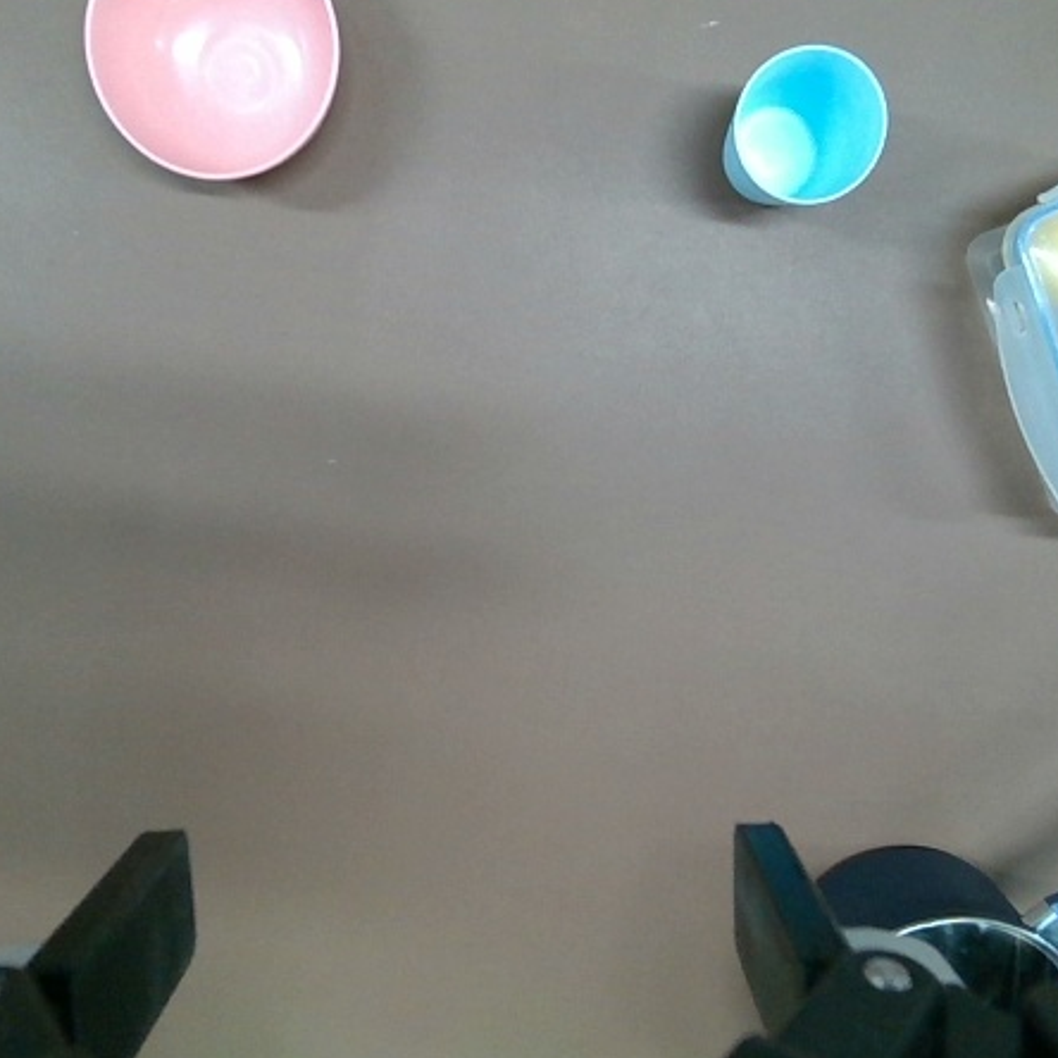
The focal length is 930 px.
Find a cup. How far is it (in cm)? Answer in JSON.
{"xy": [804, 139], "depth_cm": 52.9}
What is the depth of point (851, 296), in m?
0.55
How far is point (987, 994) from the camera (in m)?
0.56
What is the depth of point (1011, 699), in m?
0.60
